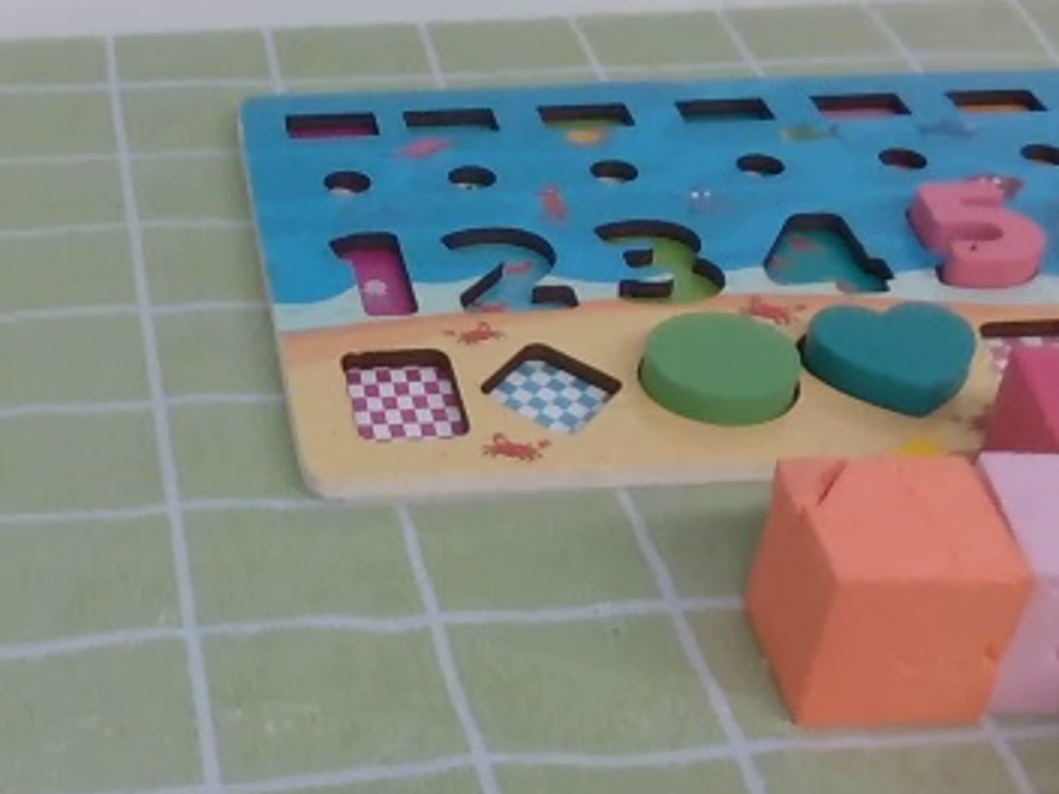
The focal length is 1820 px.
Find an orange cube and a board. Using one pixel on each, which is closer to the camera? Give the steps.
Orange cube: at (892, 584), depth ≈ 30.7 cm
Board: at (537, 284), depth ≈ 43.7 cm
Compare the depths: 30.7 < 43.7
Answer: orange cube
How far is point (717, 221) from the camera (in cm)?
46.1
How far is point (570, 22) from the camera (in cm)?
56.8
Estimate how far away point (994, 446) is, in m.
0.373
